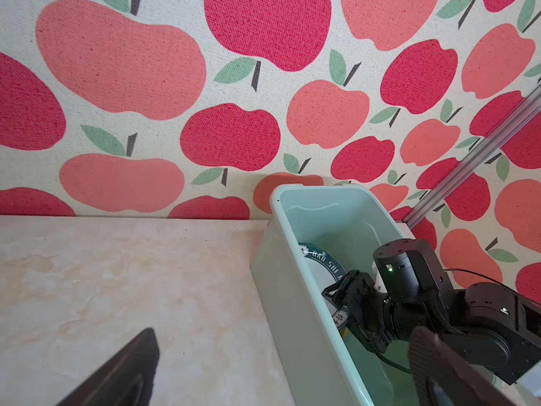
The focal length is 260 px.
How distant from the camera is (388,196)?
784mm

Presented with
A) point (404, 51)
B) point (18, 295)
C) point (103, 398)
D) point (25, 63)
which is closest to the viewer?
point (103, 398)

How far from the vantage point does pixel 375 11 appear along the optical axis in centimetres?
38.9

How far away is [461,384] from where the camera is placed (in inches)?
2.62

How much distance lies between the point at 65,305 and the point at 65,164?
0.197 meters

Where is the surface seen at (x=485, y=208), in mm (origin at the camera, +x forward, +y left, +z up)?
(718, -627, -15)

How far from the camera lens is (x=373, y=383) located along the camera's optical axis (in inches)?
19.07

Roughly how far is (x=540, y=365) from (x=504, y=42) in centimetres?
57.4

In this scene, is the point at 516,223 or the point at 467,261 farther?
the point at 467,261

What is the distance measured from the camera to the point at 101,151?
421 millimetres

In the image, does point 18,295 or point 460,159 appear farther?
point 460,159

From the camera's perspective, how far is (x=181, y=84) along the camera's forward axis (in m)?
0.384

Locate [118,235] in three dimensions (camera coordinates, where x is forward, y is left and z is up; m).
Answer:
(0.485, 0.271, -0.054)

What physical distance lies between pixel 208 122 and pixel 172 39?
126 millimetres

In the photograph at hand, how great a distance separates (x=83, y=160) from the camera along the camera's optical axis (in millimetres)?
423

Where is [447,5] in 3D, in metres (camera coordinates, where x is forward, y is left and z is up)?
(0.413, -0.304, 0.316)

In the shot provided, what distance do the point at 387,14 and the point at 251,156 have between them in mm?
324

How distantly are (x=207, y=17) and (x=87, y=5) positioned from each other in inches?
5.14

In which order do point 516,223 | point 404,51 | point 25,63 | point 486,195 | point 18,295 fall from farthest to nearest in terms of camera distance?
point 486,195 > point 516,223 > point 404,51 > point 18,295 > point 25,63

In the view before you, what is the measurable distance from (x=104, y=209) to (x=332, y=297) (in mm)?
437

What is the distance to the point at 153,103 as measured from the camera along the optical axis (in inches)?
15.40

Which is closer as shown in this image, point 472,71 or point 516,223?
point 472,71

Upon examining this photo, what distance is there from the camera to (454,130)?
2.118ft
